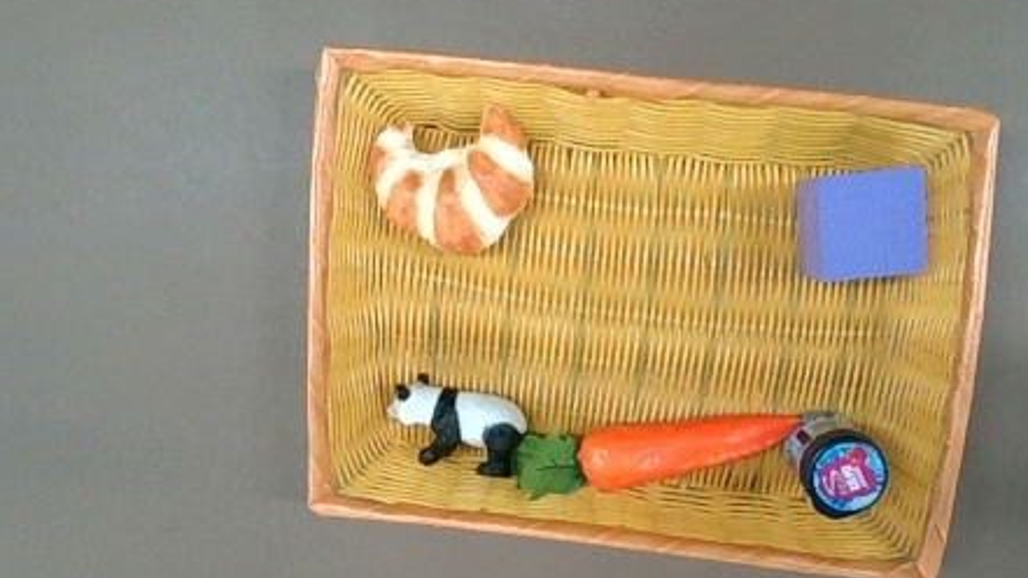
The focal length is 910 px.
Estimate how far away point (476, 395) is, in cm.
59.8
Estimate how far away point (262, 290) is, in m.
0.620
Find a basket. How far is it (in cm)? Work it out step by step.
Location: (644, 294)
Edge pixels: (312, 276), (974, 350)
Apparent size = √((974 − 312)² + (350 − 276)²) = 666 px
True size ≈ 40.0 cm
Distance = focal length × true size ÷ apparent size = 910 × 40.0 ÷ 666 = 54.7 cm
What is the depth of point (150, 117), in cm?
60.7
